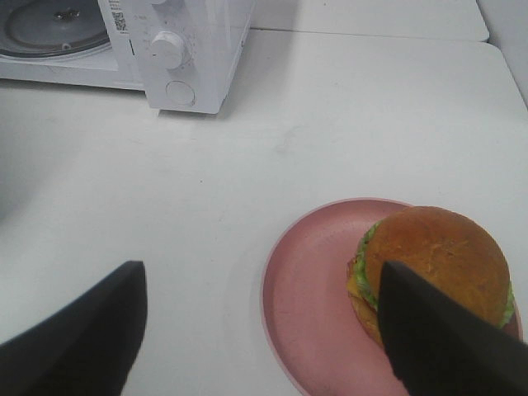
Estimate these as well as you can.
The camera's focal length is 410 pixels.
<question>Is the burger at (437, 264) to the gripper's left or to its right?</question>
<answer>Right.</answer>
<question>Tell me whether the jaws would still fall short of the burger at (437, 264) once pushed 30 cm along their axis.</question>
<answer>No.</answer>
